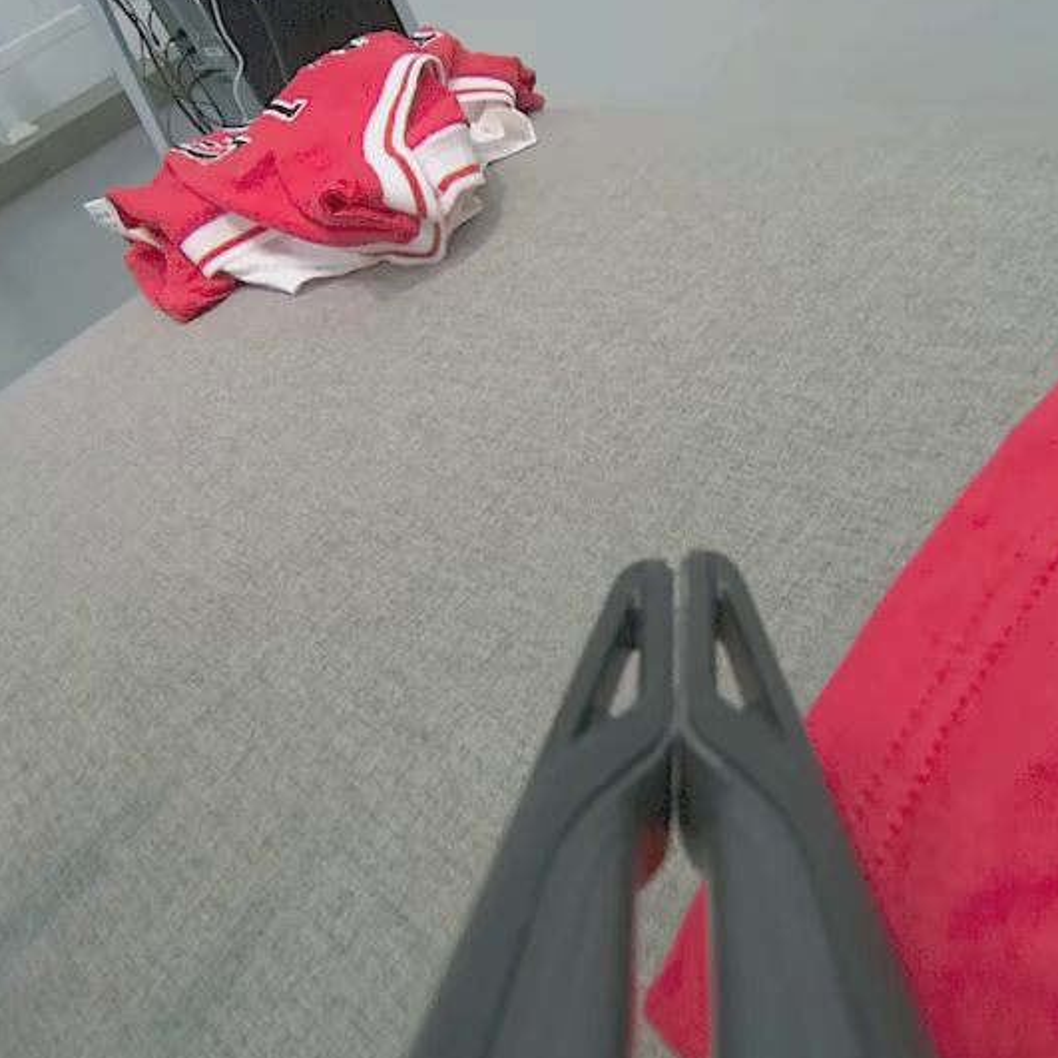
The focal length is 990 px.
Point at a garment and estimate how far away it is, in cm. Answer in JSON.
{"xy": [321, 192], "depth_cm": 34.4}
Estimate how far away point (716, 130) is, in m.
0.417
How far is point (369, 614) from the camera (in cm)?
22.5
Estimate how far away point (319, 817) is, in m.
0.188
